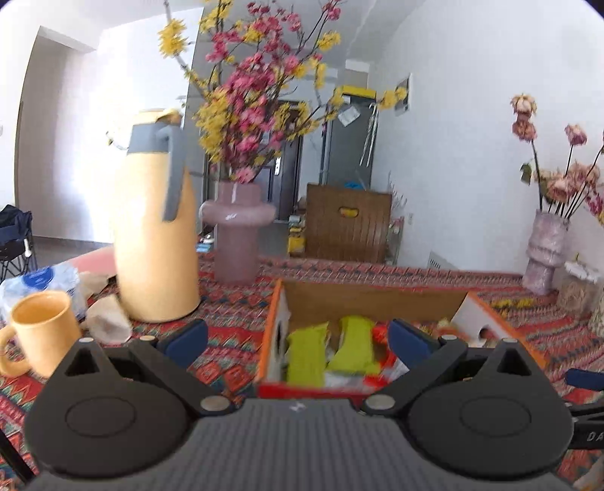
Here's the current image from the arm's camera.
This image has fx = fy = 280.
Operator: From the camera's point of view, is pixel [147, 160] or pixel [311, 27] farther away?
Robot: pixel [311, 27]
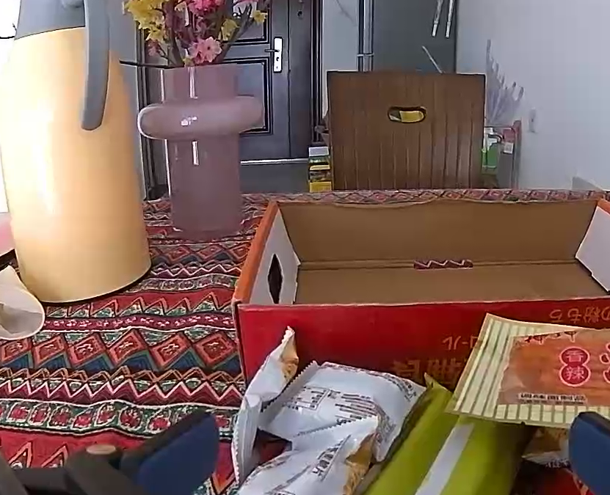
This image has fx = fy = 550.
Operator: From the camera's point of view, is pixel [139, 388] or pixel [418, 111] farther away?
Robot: pixel [418, 111]
